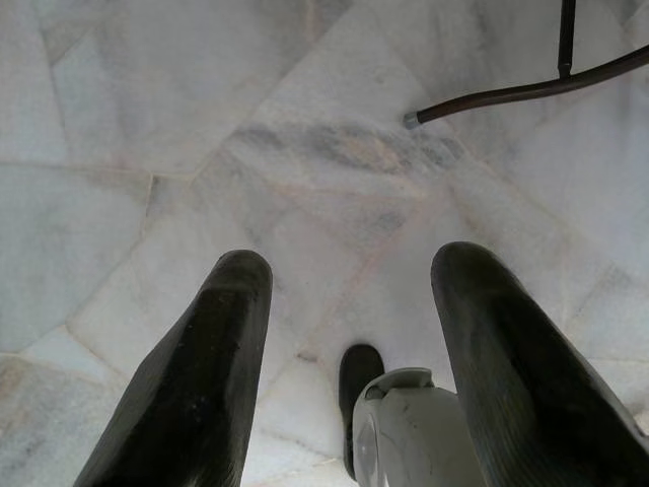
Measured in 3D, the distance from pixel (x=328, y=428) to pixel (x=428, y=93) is 56.3 centimeters.
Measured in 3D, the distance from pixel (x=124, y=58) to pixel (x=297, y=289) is 49.4 centimeters.
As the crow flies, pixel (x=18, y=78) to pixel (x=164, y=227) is 36.8 centimeters.
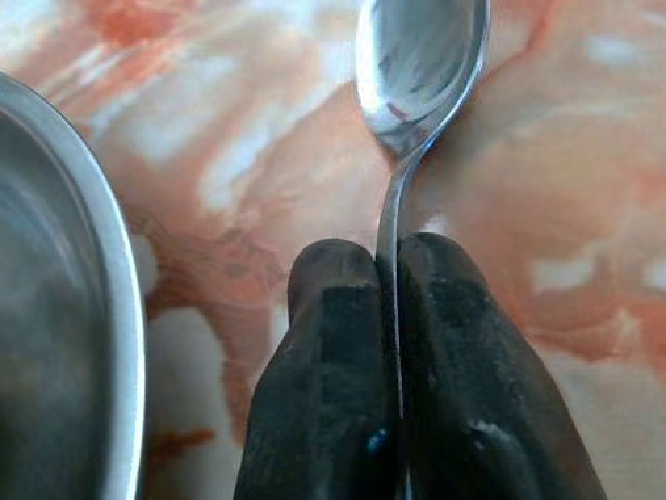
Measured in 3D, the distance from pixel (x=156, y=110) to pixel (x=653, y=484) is 14.5 centimeters.
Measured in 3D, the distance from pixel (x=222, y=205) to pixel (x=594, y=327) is 8.5 centimeters.
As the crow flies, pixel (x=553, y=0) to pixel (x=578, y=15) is 0.9 centimeters.
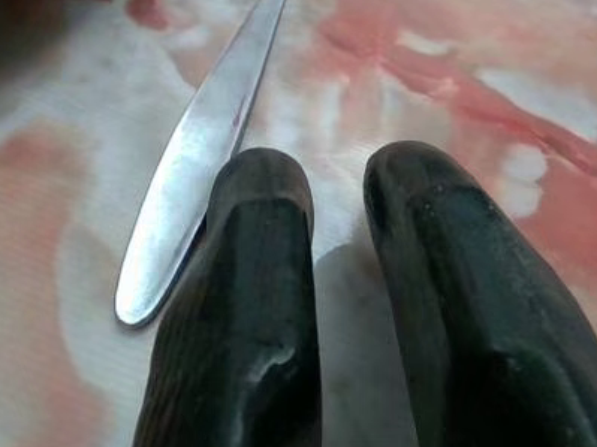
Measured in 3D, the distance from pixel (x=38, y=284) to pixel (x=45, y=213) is 1.4 centimeters.
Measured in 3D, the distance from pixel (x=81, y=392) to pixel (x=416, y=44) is 11.2 centimeters.
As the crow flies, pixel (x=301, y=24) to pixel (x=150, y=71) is 4.1 centimeters.
